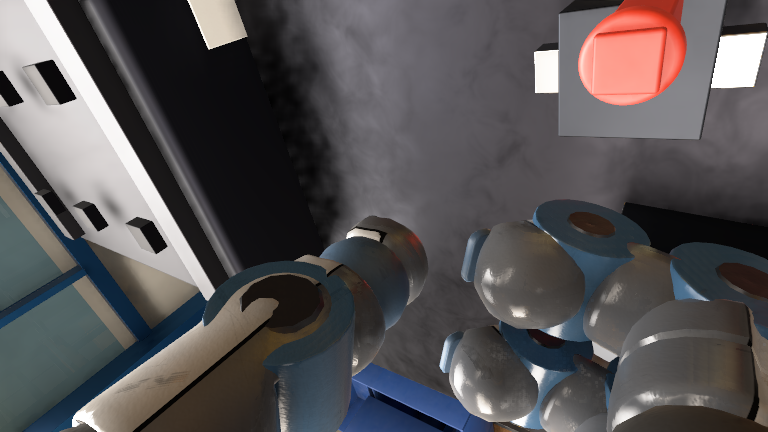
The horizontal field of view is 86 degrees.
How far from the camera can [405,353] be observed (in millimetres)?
1121

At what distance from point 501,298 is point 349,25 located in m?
0.659

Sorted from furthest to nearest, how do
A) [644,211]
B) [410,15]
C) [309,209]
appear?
[309,209] → [410,15] → [644,211]

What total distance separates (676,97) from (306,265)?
39.7 centimetres

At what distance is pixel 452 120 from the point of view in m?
0.640

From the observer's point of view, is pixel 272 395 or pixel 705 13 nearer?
pixel 272 395

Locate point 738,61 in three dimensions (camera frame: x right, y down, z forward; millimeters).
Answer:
(292, -127, 338)

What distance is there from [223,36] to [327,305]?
80.7cm

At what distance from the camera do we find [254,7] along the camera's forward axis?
2.419ft

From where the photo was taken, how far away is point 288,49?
2.453 ft

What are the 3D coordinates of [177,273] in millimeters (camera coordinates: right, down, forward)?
(-547, 152, 1088)

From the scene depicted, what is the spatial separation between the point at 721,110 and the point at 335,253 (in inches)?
21.04

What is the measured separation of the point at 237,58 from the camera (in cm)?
78.3

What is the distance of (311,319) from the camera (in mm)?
70

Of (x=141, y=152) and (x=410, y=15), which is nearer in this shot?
(x=410, y=15)

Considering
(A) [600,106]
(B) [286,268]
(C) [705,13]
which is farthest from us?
(A) [600,106]

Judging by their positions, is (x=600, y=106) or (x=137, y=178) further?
(x=137, y=178)

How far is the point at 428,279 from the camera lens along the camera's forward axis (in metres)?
0.890

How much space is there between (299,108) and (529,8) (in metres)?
0.472

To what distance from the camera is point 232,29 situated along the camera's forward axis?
2.493ft

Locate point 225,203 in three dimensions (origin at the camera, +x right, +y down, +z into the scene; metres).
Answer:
(-0.311, -0.025, 0.805)

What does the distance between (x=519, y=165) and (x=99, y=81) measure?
2.195ft

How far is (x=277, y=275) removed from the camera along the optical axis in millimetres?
78
